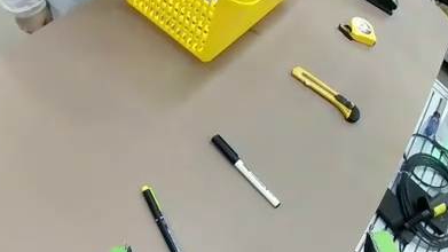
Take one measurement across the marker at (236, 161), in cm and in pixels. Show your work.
Real span ≈ 13.9 cm
Endpoints: (213, 136), (278, 206)
Apparent span = √((278 − 213)² + (206 − 136)²) = 96 px
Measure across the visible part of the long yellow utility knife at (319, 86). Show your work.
Real span ≈ 14.2 cm
Endpoints: (297, 68), (358, 119)
Apparent span = √((358 − 297)² + (119 − 68)²) = 80 px
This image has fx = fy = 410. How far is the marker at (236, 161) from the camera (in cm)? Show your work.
Depth = focal length × real span ÷ apparent span = 410 × 13.9 ÷ 96 = 59.4 cm
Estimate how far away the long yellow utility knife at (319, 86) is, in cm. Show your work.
Depth = focal length × real span ÷ apparent span = 410 × 14.2 ÷ 80 = 72.8 cm
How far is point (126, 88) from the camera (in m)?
0.609
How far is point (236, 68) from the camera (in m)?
0.694
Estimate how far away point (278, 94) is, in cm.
69.6
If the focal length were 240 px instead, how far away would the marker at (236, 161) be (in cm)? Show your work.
Depth = focal length × real span ÷ apparent span = 240 × 13.9 ÷ 96 = 34.8 cm
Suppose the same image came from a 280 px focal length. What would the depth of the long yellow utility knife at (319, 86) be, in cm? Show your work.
Depth = focal length × real span ÷ apparent span = 280 × 14.2 ÷ 80 = 49.7 cm
